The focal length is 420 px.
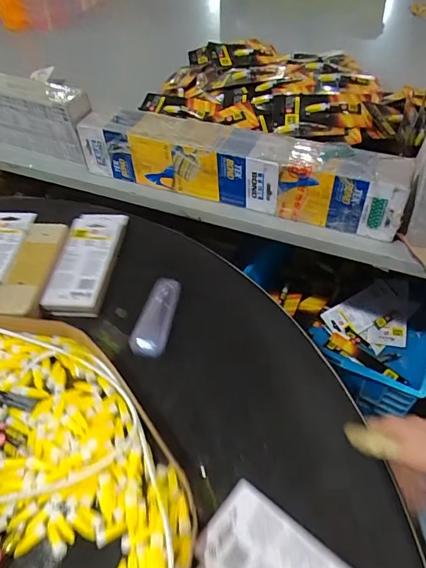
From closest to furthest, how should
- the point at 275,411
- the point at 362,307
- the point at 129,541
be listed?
1. the point at 129,541
2. the point at 275,411
3. the point at 362,307

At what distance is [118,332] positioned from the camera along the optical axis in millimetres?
536

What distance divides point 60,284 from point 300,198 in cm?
35.3

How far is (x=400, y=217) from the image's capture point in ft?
1.862

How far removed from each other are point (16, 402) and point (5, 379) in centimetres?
4.2

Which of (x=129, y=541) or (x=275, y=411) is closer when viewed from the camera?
(x=129, y=541)

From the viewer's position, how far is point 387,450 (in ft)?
1.309

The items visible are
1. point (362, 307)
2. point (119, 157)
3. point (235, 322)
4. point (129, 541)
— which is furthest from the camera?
point (362, 307)

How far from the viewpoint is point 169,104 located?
83.4 cm

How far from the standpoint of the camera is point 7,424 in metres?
0.451

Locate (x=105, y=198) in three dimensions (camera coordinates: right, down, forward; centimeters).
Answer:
(-18.8, -15.0, 74.2)

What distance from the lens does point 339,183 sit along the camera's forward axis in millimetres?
566

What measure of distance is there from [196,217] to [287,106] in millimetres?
278

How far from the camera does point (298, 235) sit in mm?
622

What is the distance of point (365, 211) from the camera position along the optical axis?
57.9 cm

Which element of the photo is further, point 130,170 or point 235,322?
point 130,170

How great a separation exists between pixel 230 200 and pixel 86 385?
35.4cm

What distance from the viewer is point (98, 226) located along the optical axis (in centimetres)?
63.6

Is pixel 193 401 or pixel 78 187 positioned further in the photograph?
pixel 78 187

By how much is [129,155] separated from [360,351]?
563 mm

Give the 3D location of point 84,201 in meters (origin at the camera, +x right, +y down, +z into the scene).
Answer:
(-0.230, -0.148, 0.759)

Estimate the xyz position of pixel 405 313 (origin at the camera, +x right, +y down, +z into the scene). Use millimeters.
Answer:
(393, 60, 864)

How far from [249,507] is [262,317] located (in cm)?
23.0
